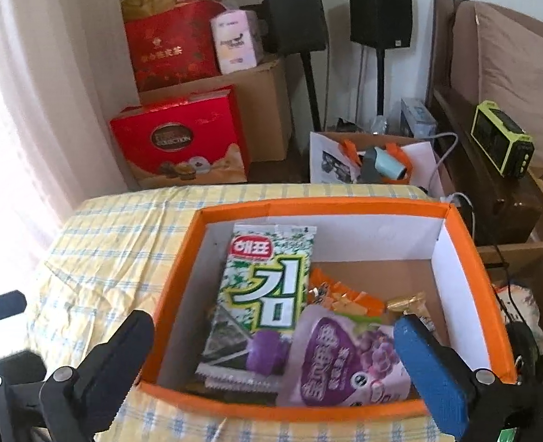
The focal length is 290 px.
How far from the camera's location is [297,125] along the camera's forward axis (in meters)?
1.03

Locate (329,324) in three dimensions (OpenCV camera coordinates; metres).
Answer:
(0.039, 0.068, 0.181)

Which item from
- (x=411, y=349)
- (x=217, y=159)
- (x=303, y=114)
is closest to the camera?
(x=411, y=349)

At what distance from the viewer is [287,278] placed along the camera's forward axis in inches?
9.12

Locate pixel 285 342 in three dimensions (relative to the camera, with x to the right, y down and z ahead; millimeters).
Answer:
(9, 79, 177)

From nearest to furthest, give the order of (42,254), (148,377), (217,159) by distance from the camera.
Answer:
(148,377) → (42,254) → (217,159)

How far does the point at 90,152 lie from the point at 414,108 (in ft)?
3.14

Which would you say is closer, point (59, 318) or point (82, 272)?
point (59, 318)

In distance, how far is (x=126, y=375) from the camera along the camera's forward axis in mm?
75

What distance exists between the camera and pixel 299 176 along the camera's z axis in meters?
0.74

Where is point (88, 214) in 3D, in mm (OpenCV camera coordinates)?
(-330, -14, 446)

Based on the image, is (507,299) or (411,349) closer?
(411,349)

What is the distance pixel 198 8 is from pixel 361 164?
56.5cm

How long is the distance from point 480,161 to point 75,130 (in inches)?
31.82

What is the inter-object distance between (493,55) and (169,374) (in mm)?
977

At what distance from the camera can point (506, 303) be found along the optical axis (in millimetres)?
344

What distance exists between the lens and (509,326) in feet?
1.04

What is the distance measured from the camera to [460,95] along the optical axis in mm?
720

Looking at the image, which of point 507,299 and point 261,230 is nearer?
point 261,230

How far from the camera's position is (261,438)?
178 mm

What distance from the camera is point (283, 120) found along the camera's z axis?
0.77m

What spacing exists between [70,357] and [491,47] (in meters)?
1.10

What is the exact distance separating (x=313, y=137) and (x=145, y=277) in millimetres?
559
